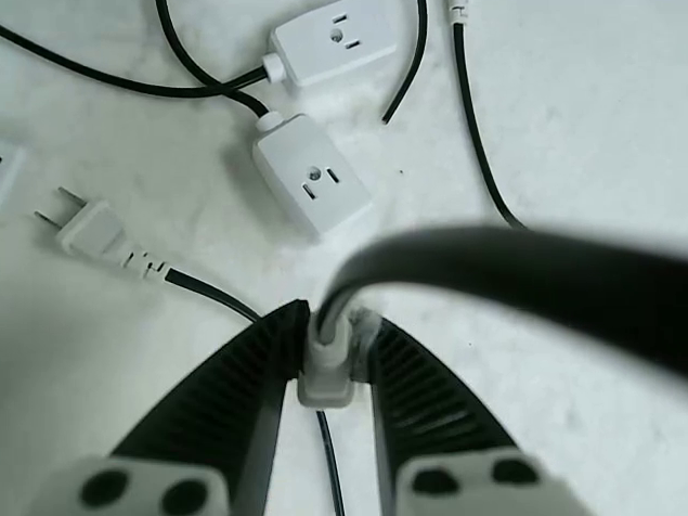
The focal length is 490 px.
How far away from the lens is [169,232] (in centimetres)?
19.7

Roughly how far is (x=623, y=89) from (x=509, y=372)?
164 millimetres

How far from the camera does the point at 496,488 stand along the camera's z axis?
0.240 feet

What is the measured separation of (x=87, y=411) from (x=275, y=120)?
131mm

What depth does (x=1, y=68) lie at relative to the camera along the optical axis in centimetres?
18.9

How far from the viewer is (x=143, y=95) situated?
0.658 feet

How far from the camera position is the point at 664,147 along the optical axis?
10.27 inches

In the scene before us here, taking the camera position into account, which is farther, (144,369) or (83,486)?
(144,369)

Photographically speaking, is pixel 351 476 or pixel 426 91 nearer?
pixel 351 476

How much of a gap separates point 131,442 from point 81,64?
0.556 ft

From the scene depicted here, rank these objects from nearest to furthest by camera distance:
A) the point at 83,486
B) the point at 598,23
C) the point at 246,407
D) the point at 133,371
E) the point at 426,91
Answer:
the point at 83,486, the point at 246,407, the point at 133,371, the point at 426,91, the point at 598,23

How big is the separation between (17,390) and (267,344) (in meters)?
0.119

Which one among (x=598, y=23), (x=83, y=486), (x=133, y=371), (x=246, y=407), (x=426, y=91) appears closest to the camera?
(x=83, y=486)

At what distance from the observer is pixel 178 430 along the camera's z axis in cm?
8.8

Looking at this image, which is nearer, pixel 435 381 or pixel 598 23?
pixel 435 381

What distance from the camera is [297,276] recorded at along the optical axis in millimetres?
207

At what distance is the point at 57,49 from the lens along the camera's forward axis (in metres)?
0.195

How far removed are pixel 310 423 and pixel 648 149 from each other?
0.735 feet

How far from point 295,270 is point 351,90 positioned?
86 mm

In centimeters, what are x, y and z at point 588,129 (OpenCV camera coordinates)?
(12.6, -6.6, 25.0)

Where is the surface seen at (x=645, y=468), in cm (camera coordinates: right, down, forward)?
(14.7, 10.3, 23.5)

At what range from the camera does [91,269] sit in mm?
189

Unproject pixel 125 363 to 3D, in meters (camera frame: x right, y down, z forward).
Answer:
(-0.083, 0.040, 0.188)
